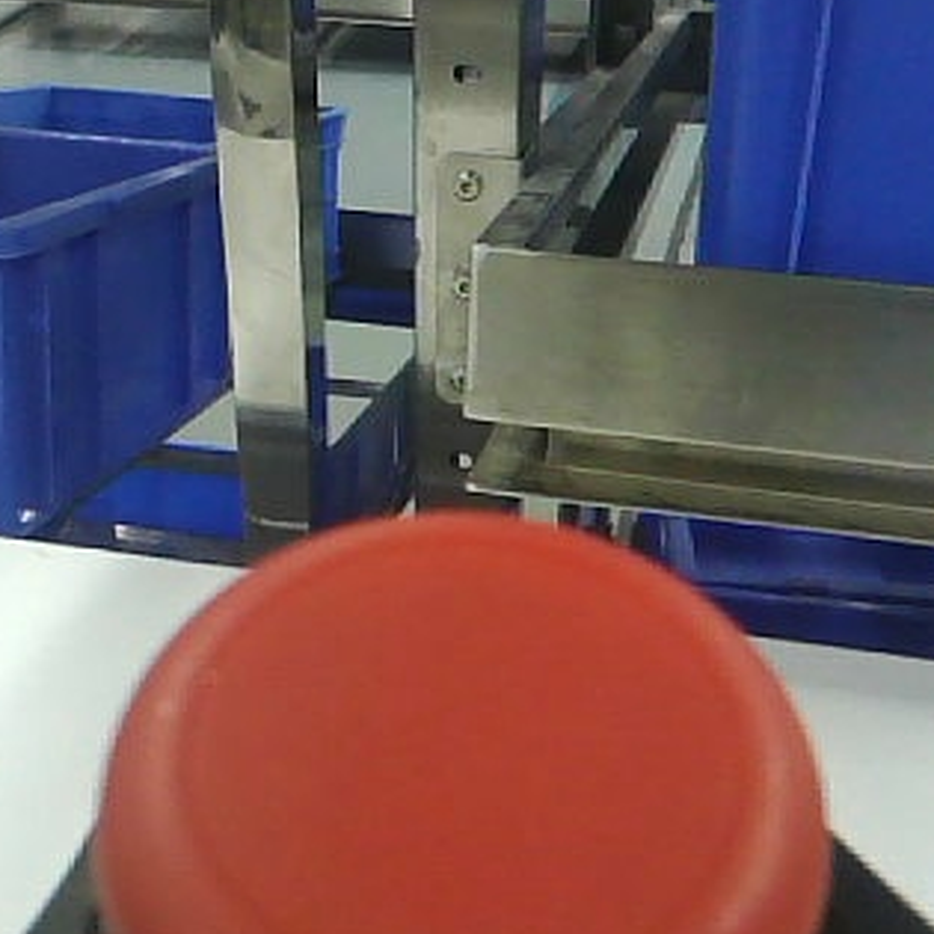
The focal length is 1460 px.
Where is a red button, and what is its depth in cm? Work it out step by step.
Pixel: (464, 837)
Opposite edges: (99, 839), (825, 839)
Apparent span = 825 - 99 = 726 px
Actual span ≈ 3.7 cm
Depth = focal length · actual span / apparent span = 1460 · 3.7 / 726 = 7.4 cm
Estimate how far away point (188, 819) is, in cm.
7.3
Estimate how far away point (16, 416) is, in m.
0.76
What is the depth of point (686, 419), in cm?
56.0
